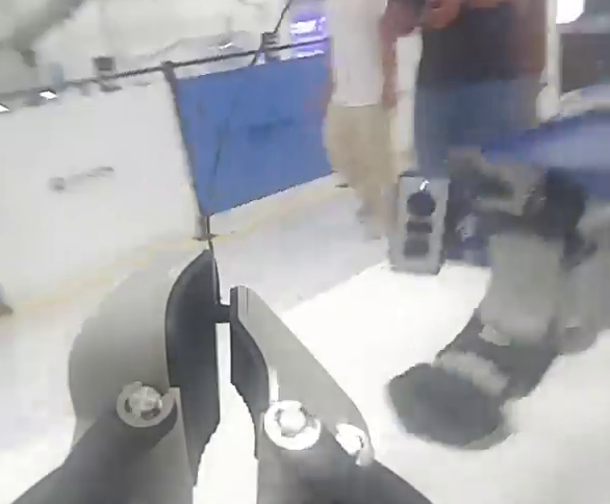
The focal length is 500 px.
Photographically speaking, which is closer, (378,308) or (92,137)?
(378,308)

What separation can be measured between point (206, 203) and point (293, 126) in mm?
930

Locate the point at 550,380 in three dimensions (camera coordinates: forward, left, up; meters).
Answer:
(0.521, -0.244, -0.129)

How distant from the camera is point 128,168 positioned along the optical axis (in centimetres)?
317.1

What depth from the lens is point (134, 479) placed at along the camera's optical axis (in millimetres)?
76

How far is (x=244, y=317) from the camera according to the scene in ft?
0.380

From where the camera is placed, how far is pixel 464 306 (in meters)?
0.687

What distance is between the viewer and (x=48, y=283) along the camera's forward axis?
2.909m

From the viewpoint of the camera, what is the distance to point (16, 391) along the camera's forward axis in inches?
73.80

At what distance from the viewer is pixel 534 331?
25.9cm

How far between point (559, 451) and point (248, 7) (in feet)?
19.132

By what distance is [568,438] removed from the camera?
1.457 feet

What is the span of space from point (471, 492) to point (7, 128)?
9.865 feet

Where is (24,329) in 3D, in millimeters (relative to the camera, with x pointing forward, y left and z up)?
(2430, 1481, -402)

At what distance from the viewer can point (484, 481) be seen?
0.408m

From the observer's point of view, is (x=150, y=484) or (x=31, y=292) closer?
(x=150, y=484)

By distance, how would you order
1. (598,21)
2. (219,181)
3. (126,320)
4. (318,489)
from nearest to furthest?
(318,489), (126,320), (219,181), (598,21)

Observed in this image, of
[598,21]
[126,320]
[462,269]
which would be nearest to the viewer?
[126,320]

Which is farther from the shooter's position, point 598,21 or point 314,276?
point 598,21

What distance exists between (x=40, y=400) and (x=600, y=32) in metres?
6.138

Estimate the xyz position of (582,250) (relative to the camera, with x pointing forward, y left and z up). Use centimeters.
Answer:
(25.3, -13.0, 0.0)

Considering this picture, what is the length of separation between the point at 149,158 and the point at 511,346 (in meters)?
3.259

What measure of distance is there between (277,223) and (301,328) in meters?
2.944
